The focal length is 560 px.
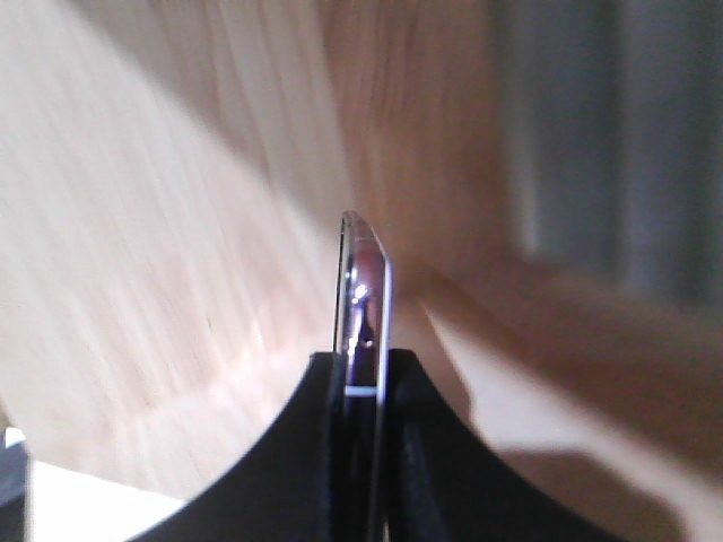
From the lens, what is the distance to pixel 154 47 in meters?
0.23

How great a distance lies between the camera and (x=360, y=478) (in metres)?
0.09

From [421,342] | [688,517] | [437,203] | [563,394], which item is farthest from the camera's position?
[437,203]

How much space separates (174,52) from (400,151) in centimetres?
12.8

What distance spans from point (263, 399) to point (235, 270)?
65mm

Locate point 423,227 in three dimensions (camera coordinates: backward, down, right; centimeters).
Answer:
(-33.4, -1.5, 3.7)

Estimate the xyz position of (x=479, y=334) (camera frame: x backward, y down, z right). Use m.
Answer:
(-0.292, 0.043, 0.062)

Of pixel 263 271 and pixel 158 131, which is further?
pixel 263 271

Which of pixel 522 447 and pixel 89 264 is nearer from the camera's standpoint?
pixel 522 447

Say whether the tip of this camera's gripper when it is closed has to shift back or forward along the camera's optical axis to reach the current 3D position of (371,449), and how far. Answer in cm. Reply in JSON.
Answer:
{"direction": "back", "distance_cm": 3.1}

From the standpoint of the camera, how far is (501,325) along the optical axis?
11.70 inches

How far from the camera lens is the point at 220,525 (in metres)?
0.06

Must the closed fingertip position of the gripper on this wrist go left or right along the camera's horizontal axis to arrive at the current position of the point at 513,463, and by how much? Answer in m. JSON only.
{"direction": "right", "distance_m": 0.056}

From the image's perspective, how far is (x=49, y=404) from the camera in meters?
0.25

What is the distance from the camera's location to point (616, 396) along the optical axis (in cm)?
23.4

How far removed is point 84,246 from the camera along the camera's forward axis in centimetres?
24.2

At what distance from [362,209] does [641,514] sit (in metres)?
0.19

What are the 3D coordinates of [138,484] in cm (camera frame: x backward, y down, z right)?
(-23.9, 9.9, -9.4)

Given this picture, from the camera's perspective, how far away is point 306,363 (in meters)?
0.30

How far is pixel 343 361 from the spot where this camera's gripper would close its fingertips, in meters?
0.03

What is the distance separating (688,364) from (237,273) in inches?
8.34

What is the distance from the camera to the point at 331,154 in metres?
0.29

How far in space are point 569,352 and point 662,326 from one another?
52 mm

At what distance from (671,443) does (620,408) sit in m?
0.02

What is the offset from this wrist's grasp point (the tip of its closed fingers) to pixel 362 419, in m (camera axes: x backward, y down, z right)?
(0.031, -0.003, 0.000)

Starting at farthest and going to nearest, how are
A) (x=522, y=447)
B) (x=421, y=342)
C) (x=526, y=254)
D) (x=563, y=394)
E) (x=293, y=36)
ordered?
(x=526, y=254)
(x=421, y=342)
(x=293, y=36)
(x=563, y=394)
(x=522, y=447)

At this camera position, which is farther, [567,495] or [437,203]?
[437,203]
